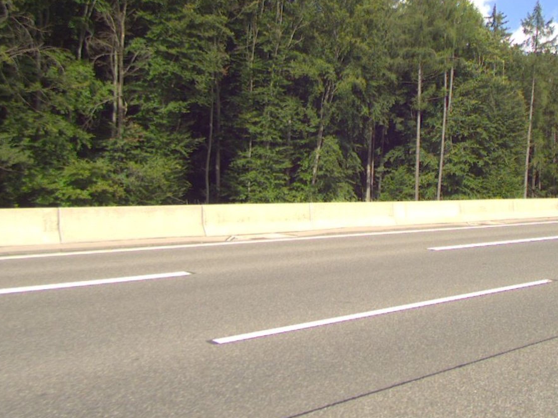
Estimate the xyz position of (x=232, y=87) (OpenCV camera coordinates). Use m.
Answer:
(-4.31, -11.06, 58.29)

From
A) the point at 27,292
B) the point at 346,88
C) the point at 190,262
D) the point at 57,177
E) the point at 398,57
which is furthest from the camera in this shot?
the point at 398,57

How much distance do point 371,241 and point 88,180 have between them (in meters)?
25.5

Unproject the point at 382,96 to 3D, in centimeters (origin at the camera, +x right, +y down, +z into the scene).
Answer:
(999, -1047, 5864)

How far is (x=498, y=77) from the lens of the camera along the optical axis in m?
63.5

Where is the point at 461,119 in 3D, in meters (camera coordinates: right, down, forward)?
(19.36, -9.09, 63.93)

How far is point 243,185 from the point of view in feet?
176

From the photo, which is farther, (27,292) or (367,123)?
(367,123)

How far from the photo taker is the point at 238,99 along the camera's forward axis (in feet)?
170

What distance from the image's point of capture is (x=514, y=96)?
64.5 metres

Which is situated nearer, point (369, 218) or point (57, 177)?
point (369, 218)

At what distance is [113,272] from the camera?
9758mm

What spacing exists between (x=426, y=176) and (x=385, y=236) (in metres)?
48.3

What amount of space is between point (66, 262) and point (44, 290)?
9.40 feet

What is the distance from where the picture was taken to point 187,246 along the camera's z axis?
1368cm

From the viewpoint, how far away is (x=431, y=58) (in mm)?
59493

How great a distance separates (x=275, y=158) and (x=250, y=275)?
134 feet

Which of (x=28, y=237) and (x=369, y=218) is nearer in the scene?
(x=28, y=237)

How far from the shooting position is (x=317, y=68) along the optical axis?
48.7m

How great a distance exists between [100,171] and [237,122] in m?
17.6

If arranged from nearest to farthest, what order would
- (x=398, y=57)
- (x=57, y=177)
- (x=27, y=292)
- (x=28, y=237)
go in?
(x=27, y=292), (x=28, y=237), (x=57, y=177), (x=398, y=57)

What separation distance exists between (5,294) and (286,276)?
3814 mm

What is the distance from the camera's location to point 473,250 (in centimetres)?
1290
